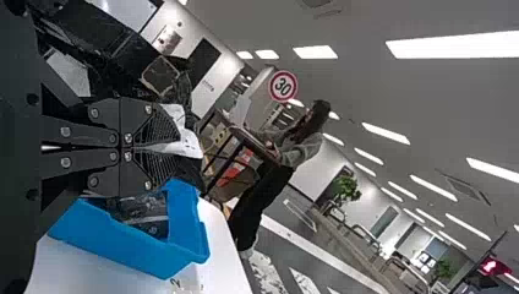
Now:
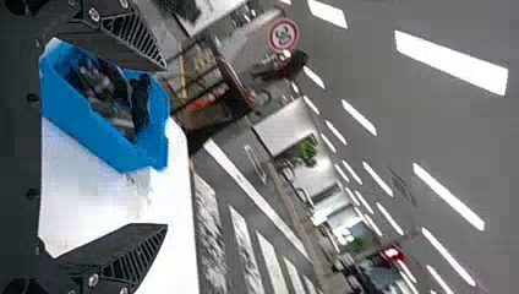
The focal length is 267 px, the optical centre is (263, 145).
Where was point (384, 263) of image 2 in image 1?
[490, 283]
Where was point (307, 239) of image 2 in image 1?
[385, 278]
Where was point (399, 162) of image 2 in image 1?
[451, 162]
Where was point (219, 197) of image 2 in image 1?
[277, 263]
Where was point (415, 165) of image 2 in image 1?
[469, 160]
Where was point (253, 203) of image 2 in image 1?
[313, 257]
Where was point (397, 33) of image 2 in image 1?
[389, 44]
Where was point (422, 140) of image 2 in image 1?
[463, 131]
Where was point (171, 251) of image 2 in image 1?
out of view
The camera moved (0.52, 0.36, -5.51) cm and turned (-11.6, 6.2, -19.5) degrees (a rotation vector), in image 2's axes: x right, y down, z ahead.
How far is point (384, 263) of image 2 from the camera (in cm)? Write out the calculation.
In image 1: (490, 283)
Lens distortion: small
Without the rotation = (490, 283) rotated by (11.6, -6.2, 19.5) degrees = (387, 265)
Shift in x = 387 − 384 = 3 px, too small to triangulate
Depth ≈ 596.7 cm
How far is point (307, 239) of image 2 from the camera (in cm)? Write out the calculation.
In image 1: (385, 278)
Lens distortion: small
Without the rotation = (385, 278) rotated by (11.6, -6.2, 19.5) degrees = (307, 238)
Shift in y = 238 − 239 = -1 px, too small to triangulate
Depth ≈ 682.3 cm
